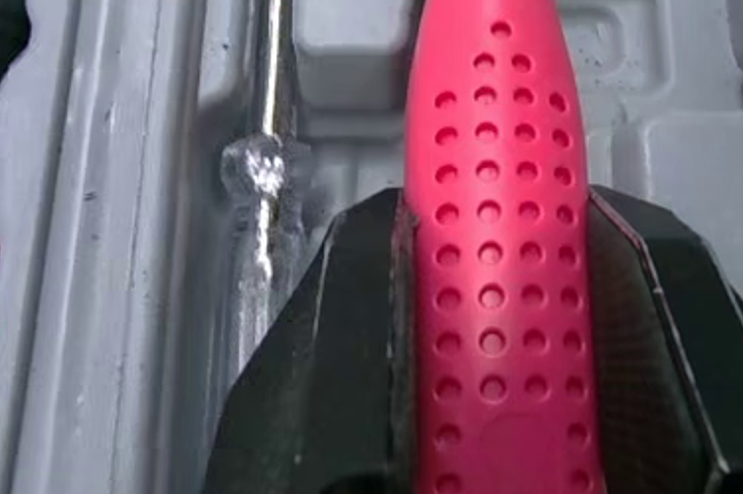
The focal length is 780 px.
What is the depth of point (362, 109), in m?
0.109
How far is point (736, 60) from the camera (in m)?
0.120
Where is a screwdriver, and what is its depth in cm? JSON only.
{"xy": [510, 481], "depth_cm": 7.8}
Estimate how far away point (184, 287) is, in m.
0.091
